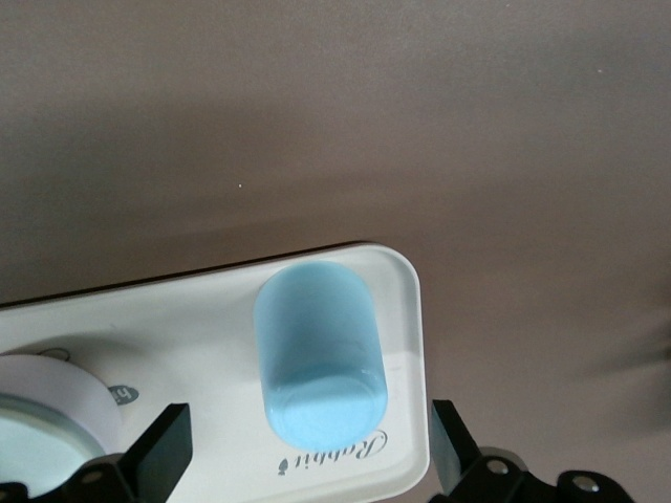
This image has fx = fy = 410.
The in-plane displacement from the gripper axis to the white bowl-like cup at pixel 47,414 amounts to 136mm left and 21mm down.
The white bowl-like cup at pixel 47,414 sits 142mm from the gripper's fingertips.
